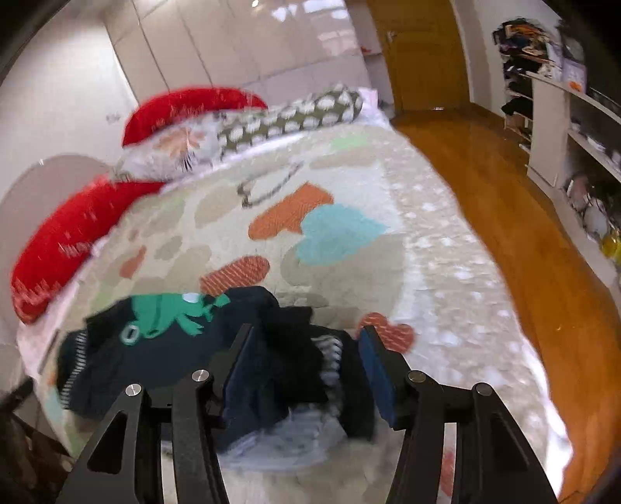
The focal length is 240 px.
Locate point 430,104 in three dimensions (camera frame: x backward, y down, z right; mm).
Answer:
(-1859, -1741, 1326)

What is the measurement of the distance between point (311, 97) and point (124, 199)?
2.156ft

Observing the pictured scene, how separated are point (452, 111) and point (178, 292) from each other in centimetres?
297.1

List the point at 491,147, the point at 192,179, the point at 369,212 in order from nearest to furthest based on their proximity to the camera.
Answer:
the point at 369,212, the point at 192,179, the point at 491,147

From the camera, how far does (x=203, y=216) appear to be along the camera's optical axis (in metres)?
0.380

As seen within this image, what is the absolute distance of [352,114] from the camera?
0.490 metres

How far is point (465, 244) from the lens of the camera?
193 millimetres

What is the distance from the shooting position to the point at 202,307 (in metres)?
0.201

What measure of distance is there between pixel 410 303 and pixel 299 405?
0.359 feet

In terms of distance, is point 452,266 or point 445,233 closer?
point 452,266

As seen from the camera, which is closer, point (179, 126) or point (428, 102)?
point (179, 126)

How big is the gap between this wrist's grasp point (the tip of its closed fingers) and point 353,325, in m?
0.056

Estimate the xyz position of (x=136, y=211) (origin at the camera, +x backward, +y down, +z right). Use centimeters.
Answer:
(-57.7, -16.9, -52.0)

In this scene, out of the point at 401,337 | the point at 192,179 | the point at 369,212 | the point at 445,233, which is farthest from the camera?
the point at 192,179

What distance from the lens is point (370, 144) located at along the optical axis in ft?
1.204

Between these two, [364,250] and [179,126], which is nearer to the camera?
[364,250]

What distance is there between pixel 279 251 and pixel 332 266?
0.210 feet

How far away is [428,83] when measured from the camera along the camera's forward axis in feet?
5.533

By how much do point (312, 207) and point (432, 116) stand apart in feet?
8.309

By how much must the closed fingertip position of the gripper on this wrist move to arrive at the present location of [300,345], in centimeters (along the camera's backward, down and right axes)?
(0.0, 0.7, -0.4)

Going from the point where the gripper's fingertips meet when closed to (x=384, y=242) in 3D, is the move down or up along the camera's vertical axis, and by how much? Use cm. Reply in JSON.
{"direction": "up", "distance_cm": 5.9}

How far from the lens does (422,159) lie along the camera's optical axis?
320 mm

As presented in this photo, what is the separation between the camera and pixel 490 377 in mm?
113

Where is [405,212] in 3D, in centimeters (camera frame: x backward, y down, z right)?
(-22.8, -5.7, 10.2)

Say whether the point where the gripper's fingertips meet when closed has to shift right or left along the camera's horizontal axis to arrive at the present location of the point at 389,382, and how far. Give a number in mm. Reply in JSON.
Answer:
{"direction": "right", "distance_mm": 28}

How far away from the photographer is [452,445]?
0.093 meters

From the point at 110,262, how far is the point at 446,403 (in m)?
0.645
